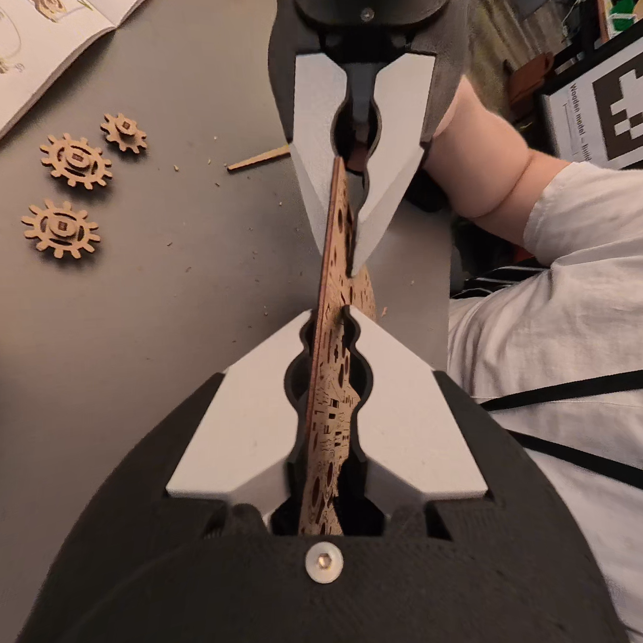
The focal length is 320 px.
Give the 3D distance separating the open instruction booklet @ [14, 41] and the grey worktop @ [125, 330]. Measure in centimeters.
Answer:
14.5 cm
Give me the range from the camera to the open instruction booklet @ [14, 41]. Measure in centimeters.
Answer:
16.9 cm
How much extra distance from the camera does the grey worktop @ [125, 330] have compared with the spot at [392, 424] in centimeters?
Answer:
10.5 cm
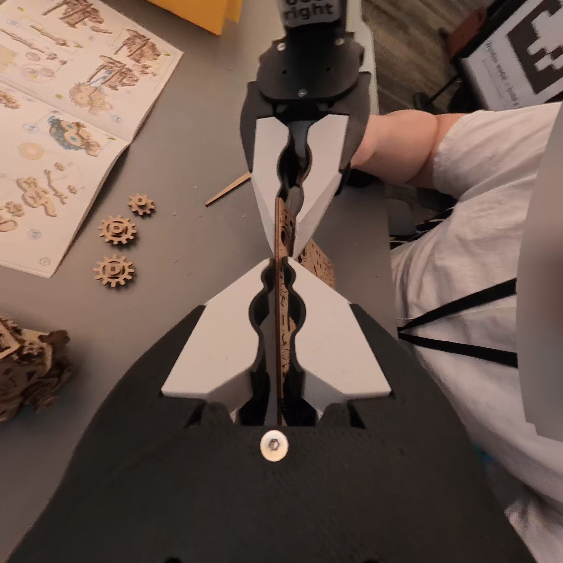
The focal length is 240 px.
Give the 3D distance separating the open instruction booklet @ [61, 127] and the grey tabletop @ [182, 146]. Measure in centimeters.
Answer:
10.4 cm
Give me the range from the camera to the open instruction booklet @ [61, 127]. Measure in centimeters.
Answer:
21.2 cm
